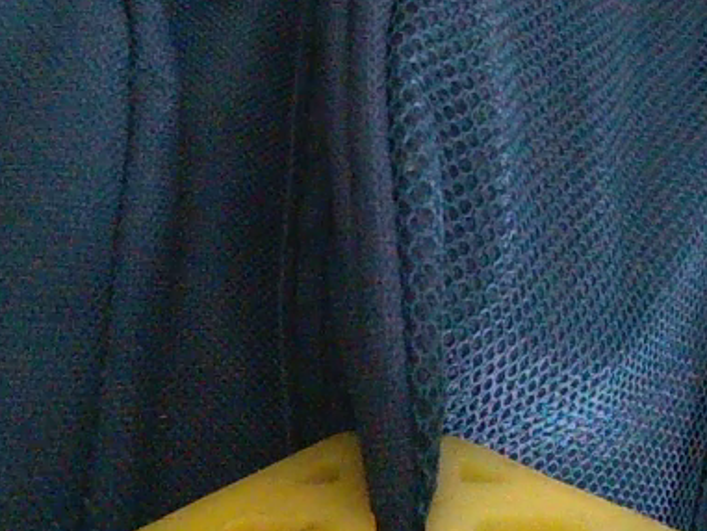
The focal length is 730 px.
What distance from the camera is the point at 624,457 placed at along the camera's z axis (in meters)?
0.108

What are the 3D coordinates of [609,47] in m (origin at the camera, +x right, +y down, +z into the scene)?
(0.043, -0.037, 0.117)

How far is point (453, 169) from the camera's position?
87 millimetres

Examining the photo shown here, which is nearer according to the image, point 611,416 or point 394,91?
point 394,91

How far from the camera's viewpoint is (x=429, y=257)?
0.080m

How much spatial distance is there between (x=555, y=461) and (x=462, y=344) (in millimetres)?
24

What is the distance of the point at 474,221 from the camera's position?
9.0 centimetres

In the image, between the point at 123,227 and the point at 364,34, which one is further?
the point at 123,227

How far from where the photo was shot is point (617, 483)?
0.351ft

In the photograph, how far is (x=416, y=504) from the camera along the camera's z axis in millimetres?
72

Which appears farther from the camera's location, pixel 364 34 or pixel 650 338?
pixel 650 338

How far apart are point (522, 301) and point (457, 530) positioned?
3.6cm

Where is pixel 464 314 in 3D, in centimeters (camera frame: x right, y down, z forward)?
(1.4, 0.6, 9.0)

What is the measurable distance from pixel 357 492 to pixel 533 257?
0.040m

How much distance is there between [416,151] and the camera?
8.1 cm

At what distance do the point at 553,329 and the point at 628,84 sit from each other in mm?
48

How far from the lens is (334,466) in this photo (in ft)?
0.274

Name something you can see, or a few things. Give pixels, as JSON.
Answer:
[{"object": "mesh pocket", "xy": [570, 138]}]
